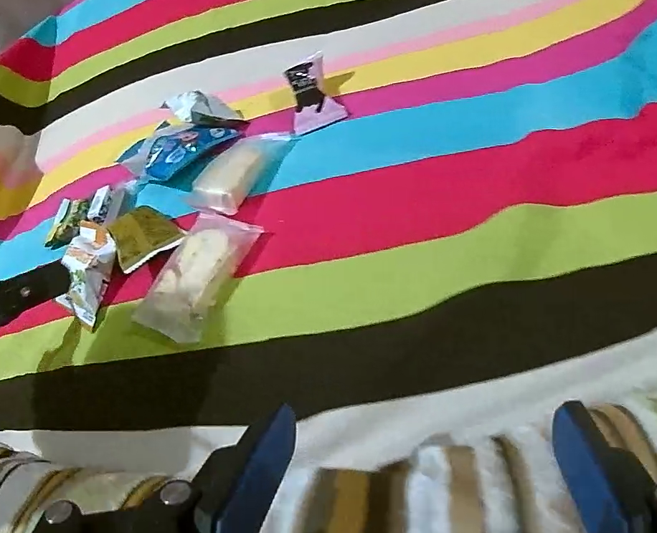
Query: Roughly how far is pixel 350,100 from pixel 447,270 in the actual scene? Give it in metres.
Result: Approx. 0.189 metres.
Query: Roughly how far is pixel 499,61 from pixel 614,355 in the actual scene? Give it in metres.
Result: Approx. 0.260 metres.
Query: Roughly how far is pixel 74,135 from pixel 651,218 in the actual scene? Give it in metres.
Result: Approx. 0.569 metres.
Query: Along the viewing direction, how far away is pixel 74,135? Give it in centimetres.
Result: Approx. 45.8 centimetres.
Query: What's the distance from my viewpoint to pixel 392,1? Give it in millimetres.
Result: Approx. 411 millimetres.
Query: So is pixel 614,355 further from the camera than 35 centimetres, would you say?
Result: No.
